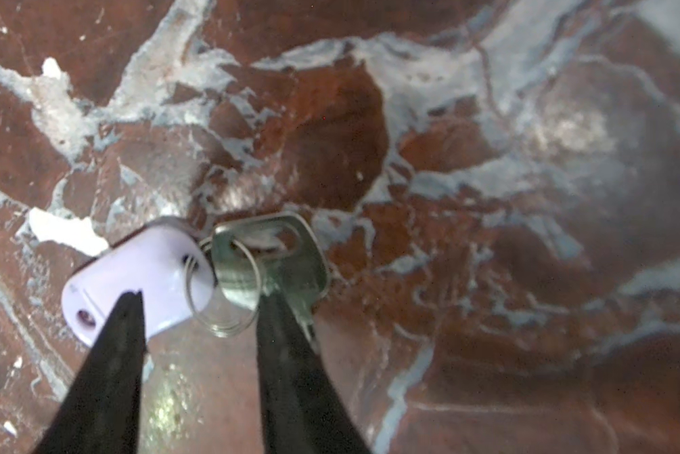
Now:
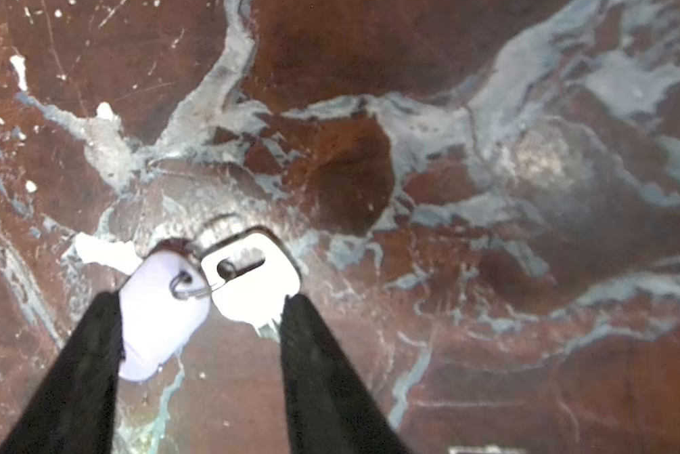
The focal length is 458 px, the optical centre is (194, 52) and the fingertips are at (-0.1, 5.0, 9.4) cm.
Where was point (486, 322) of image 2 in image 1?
[501, 314]
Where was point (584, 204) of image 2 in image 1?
[631, 170]
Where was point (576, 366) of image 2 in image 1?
[615, 369]
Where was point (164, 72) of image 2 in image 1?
[114, 19]
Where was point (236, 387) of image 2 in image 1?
[211, 381]
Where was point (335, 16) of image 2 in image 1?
out of view
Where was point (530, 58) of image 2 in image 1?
out of view
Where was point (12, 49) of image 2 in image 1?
out of view
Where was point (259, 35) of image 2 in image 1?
out of view
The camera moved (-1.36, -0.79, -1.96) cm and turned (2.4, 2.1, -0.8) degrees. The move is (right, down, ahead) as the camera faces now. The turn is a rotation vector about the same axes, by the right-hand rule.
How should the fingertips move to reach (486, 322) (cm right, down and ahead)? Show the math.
In image 1: (501, 314)
Lens distortion: small, but non-square pixels can throw off triangulation
Depth by eye ~ 10.7 cm
Right of the camera ~ 6.8 cm
Down from the camera ~ 5.9 cm
From the fingertips = (right, down, depth) - fingertips = (6.8, 5.9, 10.7) - (-0.1, 5.0, 9.4) = (6.9, 0.9, 1.3) cm
Would closing now pinch that exact spot? no
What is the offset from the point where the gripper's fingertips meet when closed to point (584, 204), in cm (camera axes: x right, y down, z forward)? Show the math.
In image 1: (631, 170)
Lens distortion: small
Corrected for the turn = (631, 170) rotated by (-2.4, -2.1, 0.8) degrees = (603, 192)
Shift in x = 603 - 584 = 19 px
Pixels from centre = 603 - 194 = 409 px
Depth = (focal length * move right - pixels from centre * move ahead) / shift = (458 * (-1.36) - 409 * (-1.96)) / 19 = (-622.88 - (-801.64)) / 19 = 178.76 / 19 = 9.4 cm
Right of the camera ~ 8.0 cm
Down from the camera ~ 2.9 cm
From the fingertips = (right, down, depth) - fingertips = (8.0, 2.9, 9.4) - (-0.1, 5.0, 9.4) = (8.1, -2.1, 0.0) cm
Would closing now pinch that exact spot? no
